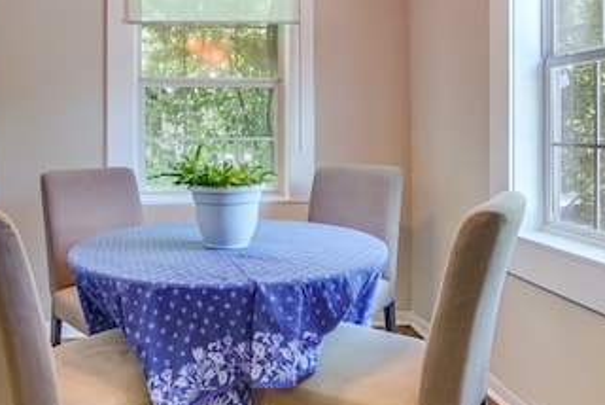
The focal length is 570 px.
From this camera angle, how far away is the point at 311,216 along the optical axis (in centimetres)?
284

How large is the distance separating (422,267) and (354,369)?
1747mm

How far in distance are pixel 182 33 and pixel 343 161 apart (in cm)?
118

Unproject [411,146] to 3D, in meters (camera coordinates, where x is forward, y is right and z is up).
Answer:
(3.35, 0.61, 0.33)

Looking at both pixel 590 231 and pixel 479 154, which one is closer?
pixel 590 231

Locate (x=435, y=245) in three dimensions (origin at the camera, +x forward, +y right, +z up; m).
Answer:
(3.13, 0.68, -0.20)

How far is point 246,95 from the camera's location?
3.25 meters

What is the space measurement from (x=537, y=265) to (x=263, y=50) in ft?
6.03

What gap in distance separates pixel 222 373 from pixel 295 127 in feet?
6.30

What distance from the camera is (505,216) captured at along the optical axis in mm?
1366

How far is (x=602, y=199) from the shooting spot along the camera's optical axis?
82.5 inches

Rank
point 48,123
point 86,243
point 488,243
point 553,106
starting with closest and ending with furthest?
point 488,243 < point 86,243 < point 553,106 < point 48,123

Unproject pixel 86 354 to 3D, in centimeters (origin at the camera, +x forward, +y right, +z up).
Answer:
(164, -62, -42)

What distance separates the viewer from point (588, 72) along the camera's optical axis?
6.91ft

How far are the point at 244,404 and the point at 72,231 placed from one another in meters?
1.26

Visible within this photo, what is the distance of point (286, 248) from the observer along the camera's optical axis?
1858 millimetres

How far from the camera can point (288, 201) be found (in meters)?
3.27

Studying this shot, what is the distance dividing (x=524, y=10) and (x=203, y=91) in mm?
1719

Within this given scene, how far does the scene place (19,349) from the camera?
4.14ft

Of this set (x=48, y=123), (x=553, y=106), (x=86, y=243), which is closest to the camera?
(x=86, y=243)

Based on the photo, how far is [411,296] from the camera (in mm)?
3463

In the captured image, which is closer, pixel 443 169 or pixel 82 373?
pixel 82 373
